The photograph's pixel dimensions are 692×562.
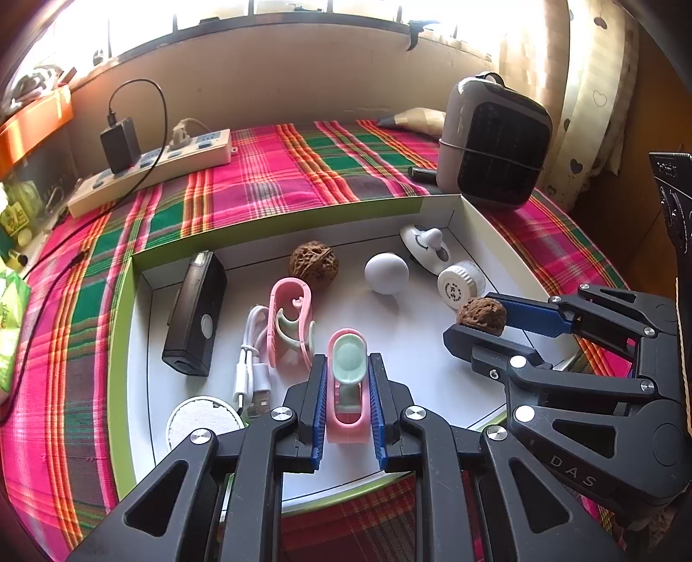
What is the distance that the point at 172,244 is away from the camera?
0.428ft

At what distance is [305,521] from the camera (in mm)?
84

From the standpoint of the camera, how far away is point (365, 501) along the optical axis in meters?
0.092

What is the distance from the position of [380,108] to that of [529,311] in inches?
19.66

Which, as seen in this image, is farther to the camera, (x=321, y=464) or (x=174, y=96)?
(x=174, y=96)

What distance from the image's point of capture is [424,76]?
39.3cm

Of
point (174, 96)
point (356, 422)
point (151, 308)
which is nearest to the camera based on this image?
point (356, 422)

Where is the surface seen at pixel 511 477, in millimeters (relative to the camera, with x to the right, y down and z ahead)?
(42, 46, 46)

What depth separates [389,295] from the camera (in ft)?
0.530

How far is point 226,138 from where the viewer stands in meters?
0.260

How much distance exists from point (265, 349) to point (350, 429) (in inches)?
2.45

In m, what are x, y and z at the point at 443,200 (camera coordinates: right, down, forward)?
(0.072, -0.070, 0.180)

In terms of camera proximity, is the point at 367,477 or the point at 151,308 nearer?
the point at 367,477

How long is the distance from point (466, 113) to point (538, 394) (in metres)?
0.215

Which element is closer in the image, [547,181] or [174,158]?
[174,158]

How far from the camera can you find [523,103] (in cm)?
15.0

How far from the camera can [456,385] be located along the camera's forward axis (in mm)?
129

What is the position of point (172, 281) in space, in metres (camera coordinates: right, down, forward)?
(-0.114, -0.009, 0.149)

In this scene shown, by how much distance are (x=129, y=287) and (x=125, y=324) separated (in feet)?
0.078

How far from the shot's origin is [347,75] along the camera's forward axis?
14.58 inches

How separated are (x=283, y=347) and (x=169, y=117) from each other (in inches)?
18.76

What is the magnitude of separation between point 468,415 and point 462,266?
0.084 meters

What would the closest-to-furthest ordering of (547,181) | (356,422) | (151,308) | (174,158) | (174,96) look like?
1. (356,422)
2. (151,308)
3. (174,158)
4. (174,96)
5. (547,181)
